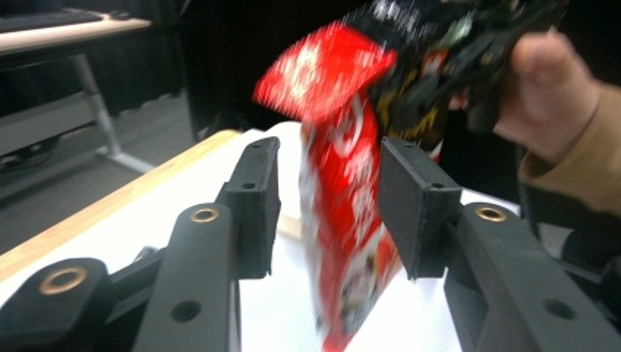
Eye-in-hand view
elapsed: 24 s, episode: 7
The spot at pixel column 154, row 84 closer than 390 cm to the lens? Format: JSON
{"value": true}
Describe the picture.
A black two-jaw gripper is around a shiny red packet above a white table, with a person's hand at the right.
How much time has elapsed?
24 s
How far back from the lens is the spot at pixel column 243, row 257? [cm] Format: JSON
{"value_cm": 8.6}
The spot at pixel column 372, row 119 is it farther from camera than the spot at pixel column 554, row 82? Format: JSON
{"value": false}
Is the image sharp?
no, it's blurry in places
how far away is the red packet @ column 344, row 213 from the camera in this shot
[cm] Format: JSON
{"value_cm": 17.4}
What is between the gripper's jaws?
a shiny red packet
